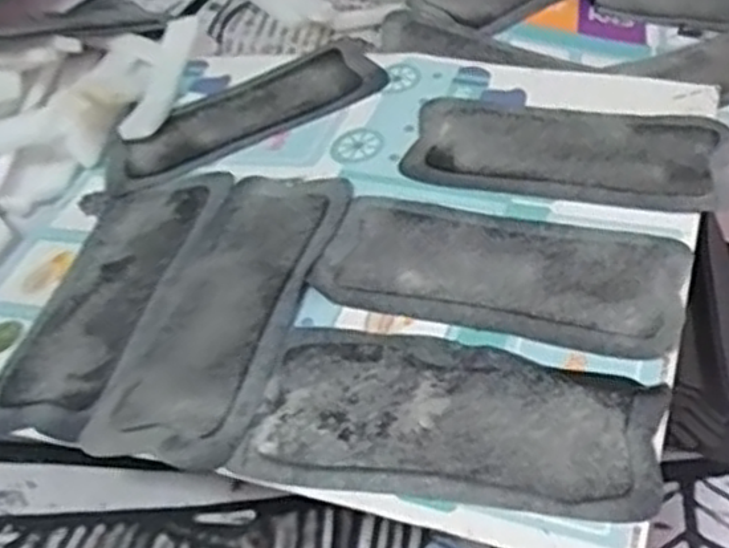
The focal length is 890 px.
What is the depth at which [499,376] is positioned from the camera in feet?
1.622

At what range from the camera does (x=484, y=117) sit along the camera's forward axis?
66.0 cm

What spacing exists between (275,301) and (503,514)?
7.84 inches

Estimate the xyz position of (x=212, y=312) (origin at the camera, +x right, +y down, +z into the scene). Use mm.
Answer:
(-95, 24, 577)

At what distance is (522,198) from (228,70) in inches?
13.22

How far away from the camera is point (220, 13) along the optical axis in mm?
965

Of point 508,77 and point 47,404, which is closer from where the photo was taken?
point 47,404

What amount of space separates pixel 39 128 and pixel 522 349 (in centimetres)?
47.2

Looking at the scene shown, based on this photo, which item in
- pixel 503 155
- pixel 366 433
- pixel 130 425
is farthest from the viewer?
pixel 503 155

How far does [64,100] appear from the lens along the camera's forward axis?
76.1cm

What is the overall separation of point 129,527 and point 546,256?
0.974 ft

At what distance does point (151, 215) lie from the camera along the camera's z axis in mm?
673

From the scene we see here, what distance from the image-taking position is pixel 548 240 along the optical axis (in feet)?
1.846

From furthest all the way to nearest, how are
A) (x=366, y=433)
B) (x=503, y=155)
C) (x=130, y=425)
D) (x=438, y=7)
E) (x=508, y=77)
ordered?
(x=438, y=7), (x=508, y=77), (x=503, y=155), (x=130, y=425), (x=366, y=433)

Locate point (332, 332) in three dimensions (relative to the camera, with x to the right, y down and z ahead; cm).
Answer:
(-1.8, 3.4, 53.2)

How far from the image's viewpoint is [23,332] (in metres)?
0.626

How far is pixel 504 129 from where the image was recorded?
2.119 feet

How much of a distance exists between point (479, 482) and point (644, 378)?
10.9 cm

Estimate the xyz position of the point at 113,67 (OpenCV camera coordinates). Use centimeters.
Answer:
(-23.4, -19.5, 85.4)

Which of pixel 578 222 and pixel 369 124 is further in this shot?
pixel 369 124

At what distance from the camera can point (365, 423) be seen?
1.581 feet

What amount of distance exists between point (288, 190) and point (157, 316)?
13.0 cm

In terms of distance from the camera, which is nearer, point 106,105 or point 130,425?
point 130,425
